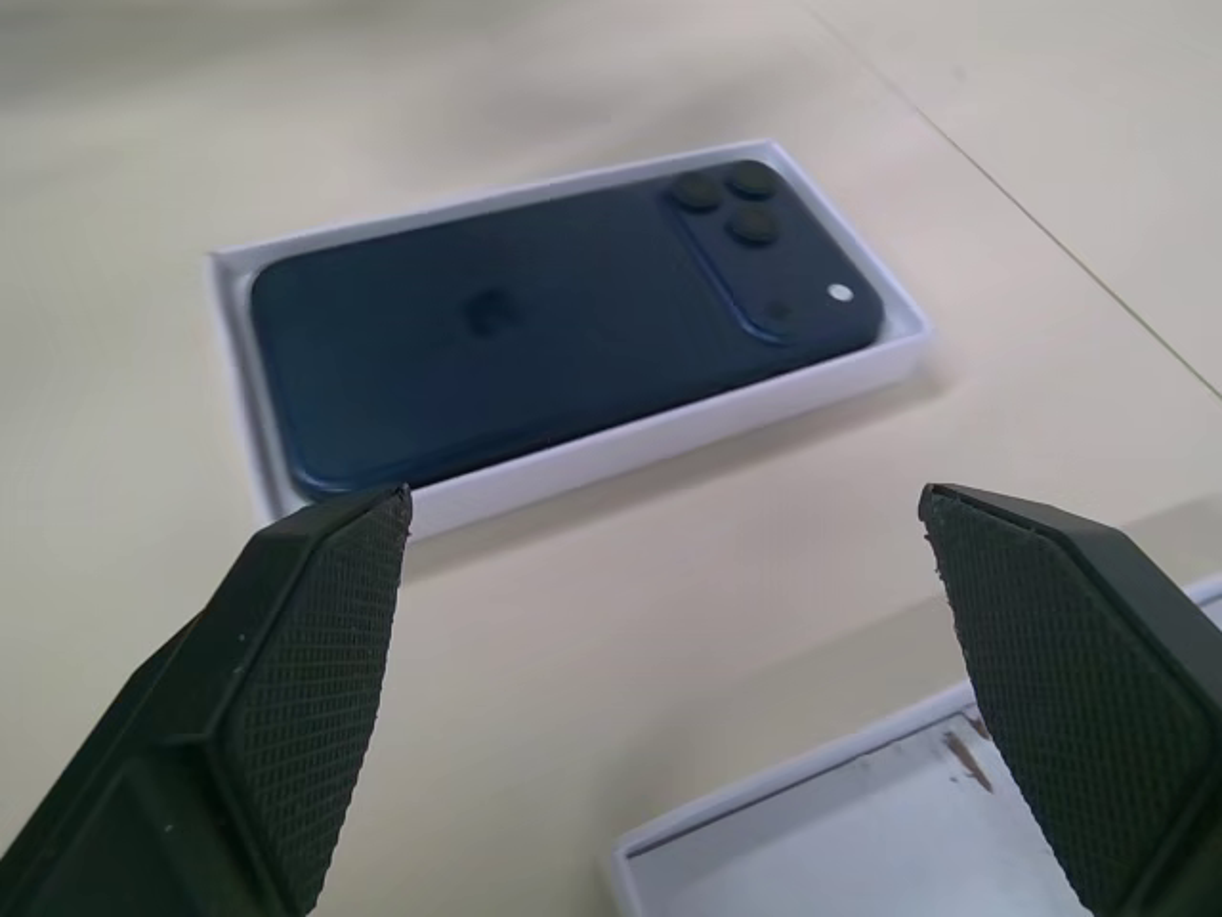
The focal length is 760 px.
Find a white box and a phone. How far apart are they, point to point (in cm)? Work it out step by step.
White box: at (489, 491), depth ~ 17.5 cm
Phone: at (443, 352), depth ~ 19.4 cm
Difference across the image ~ 3.8 cm
Depth difference = 19.4 - 17.5 = 1.9 cm
Distance = sqrt(difference across the image**2 + depth difference**2) = sqrt(3.8**2 + 1.9**2) = 4.2 cm
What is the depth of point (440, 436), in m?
0.180
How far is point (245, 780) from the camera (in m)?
0.059
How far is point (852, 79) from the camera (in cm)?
28.8
